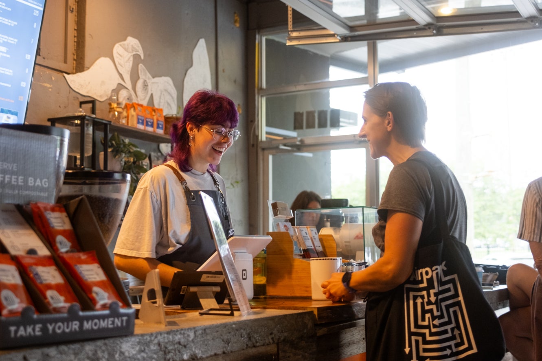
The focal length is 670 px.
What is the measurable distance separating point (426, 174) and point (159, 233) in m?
0.98

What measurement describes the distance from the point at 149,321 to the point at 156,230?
0.94 metres

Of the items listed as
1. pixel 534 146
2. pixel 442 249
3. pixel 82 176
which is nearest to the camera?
pixel 82 176

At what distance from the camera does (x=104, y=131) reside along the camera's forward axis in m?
4.94

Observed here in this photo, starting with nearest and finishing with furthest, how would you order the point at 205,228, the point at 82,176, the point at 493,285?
1. the point at 82,176
2. the point at 205,228
3. the point at 493,285

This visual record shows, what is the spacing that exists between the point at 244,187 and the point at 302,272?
5225mm

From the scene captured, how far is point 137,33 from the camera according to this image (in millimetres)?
5772

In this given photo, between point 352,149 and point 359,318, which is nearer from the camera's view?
point 359,318

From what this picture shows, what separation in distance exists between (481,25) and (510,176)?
193 cm

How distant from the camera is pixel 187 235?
2378 millimetres

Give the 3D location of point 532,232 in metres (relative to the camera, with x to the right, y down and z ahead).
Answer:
(1.12, 0.22, 2.96)

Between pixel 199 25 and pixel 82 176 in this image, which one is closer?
pixel 82 176

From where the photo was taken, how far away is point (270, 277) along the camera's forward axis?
225 cm

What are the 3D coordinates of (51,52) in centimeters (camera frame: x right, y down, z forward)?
(-164, -96, 488)

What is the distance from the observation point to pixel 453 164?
6968 mm

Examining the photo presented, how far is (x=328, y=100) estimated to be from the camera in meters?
7.43

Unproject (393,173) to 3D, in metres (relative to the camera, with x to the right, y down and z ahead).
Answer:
(0.33, -0.02, 1.85)

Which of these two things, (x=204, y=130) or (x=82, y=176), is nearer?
(x=82, y=176)

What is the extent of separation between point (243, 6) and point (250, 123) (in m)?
1.36

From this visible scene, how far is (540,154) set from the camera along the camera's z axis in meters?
6.43

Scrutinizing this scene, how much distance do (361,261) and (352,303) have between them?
0.55 meters

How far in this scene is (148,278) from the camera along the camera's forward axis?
145 cm

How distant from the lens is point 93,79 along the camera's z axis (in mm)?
5222
